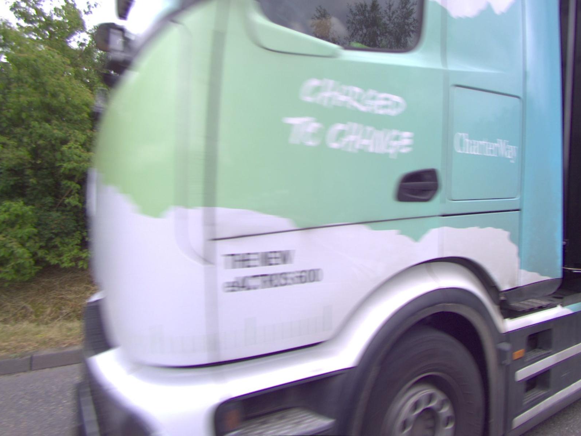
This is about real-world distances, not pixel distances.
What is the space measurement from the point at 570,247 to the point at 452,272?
1405mm

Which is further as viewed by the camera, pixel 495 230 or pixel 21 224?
pixel 21 224

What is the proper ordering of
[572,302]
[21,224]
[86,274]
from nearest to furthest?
1. [572,302]
2. [21,224]
3. [86,274]

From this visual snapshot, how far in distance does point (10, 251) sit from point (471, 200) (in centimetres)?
609

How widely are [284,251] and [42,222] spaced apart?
17.6ft

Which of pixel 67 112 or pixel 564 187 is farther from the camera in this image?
pixel 67 112

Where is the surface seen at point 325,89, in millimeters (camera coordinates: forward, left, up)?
(1584, -158, 545)

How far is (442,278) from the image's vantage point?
1760 millimetres

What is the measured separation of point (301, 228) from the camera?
1.72 m

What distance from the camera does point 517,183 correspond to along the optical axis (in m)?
2.04

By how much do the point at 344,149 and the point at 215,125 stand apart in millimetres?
1872

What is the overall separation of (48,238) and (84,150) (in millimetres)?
1380

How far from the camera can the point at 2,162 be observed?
16.8 feet

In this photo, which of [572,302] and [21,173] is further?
[21,173]

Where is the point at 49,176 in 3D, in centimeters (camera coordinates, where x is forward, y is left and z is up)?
(639, 409, 68)

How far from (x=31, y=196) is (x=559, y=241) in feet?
23.0

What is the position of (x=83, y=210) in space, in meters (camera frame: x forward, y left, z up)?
(5.88, 3.24, 0.11)

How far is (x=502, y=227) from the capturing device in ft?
6.57

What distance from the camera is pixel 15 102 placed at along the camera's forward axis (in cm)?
516

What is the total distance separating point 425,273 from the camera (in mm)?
1721

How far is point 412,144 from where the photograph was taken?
1.63 metres

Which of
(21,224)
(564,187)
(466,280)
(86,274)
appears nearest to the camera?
(466,280)

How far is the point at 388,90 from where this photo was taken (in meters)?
1.55
